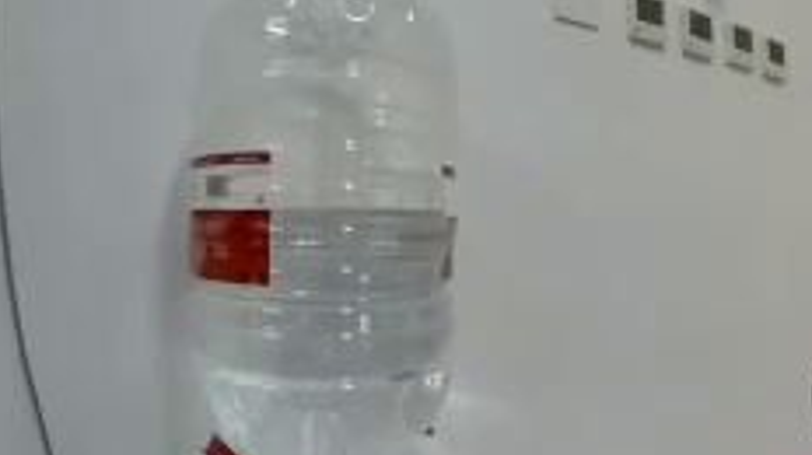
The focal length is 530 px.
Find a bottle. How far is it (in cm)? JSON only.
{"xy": [320, 232], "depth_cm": 39.8}
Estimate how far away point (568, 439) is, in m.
0.805
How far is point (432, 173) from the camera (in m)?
0.452
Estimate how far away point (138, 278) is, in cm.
54.4
